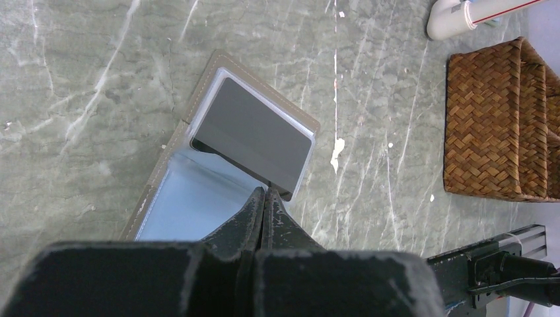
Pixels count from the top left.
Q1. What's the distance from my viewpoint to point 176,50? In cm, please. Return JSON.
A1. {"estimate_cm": 18.1}

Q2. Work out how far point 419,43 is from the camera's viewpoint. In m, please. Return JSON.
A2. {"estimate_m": 0.350}

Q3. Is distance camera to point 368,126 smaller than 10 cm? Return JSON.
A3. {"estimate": false}

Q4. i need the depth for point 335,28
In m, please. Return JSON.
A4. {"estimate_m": 0.266}

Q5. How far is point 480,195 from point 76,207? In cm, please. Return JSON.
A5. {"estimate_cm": 40.8}

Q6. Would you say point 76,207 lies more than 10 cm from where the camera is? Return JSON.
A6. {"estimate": true}

